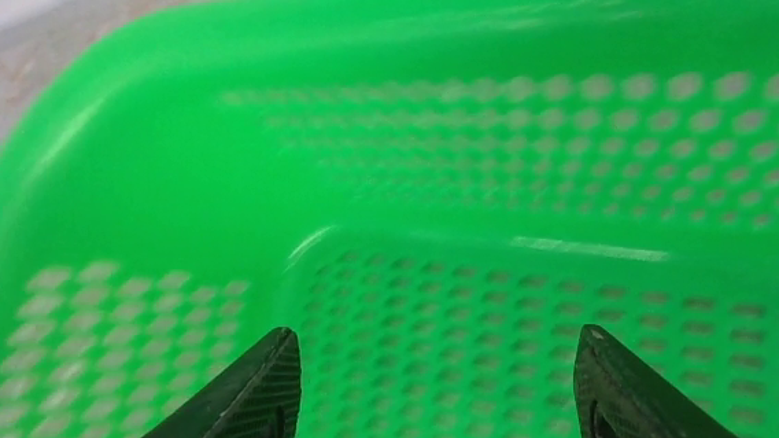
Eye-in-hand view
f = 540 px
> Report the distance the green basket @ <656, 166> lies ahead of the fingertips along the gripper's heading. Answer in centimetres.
Around 4.1 centimetres to go.
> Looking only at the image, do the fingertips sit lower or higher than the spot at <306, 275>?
In the image, the fingertips appear lower than the spot at <306, 275>.
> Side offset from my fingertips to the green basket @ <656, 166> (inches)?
Roughly 2.0 inches to the right for the green basket @ <656, 166>.
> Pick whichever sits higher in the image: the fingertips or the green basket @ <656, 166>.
In the image, the green basket @ <656, 166> appears higher than the fingertips.
